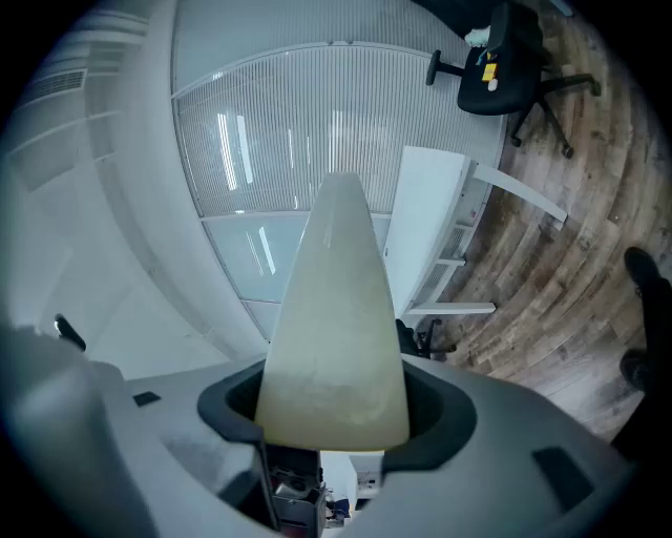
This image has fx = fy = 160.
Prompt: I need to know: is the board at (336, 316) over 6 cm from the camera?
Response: yes

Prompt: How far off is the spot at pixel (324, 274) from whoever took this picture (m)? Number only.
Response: 0.11

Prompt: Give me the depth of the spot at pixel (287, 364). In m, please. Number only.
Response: 0.07

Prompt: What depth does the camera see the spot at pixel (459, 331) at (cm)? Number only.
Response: 108

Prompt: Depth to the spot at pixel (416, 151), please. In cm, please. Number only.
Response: 58

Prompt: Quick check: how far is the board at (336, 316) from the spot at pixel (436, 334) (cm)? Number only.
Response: 181

